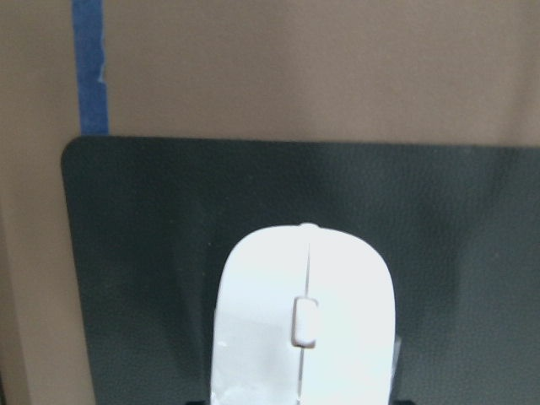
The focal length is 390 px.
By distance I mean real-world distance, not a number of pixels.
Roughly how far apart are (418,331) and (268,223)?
68 millimetres

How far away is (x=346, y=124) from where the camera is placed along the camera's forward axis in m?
0.124

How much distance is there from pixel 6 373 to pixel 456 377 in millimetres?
185

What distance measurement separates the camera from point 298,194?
13.2 centimetres

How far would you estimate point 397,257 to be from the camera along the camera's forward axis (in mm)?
136

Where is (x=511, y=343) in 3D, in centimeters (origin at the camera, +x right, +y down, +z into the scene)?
(8.7, 5.1, 14.1)

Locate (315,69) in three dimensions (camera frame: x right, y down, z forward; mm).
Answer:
(14, -41, 120)

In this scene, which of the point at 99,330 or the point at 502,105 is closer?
the point at 502,105

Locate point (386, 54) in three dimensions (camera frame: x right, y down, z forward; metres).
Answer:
(0.035, -0.045, 0.117)

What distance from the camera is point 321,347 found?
111mm

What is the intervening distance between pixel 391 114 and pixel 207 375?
121 mm

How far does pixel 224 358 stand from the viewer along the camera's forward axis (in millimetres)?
118

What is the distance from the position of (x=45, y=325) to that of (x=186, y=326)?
0.193 feet

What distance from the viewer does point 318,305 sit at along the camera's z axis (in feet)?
0.364

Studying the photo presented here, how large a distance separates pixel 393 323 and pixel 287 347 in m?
0.032

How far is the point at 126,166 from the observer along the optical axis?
0.135 meters

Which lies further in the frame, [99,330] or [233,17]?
[99,330]

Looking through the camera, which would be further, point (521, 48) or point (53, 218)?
point (53, 218)

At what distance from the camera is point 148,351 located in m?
0.157

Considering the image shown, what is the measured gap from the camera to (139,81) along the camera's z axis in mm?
126

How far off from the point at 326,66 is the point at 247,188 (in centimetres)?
4.6
